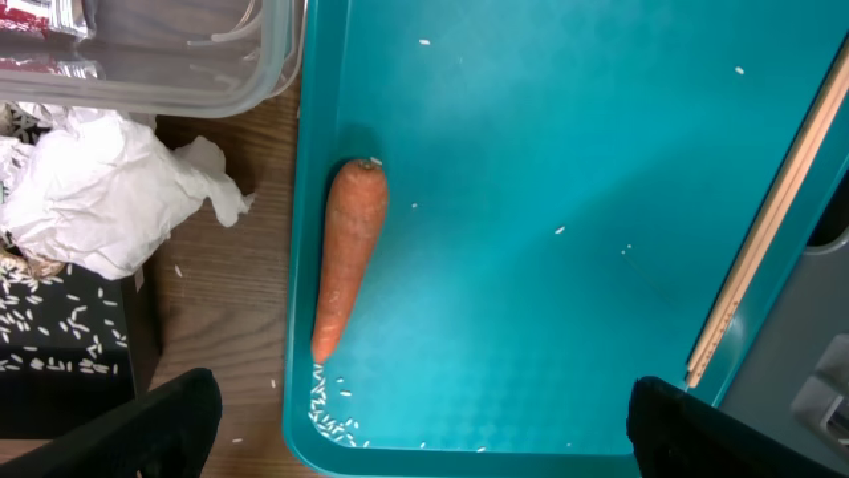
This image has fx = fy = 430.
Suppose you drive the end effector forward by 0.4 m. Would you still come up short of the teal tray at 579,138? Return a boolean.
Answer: false
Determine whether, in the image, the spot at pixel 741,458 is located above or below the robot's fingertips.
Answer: below
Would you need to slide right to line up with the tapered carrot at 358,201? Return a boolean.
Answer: false
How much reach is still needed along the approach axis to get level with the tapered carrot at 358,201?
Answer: 123 mm
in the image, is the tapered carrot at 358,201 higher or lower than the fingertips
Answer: higher
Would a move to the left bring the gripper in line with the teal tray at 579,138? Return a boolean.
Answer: false
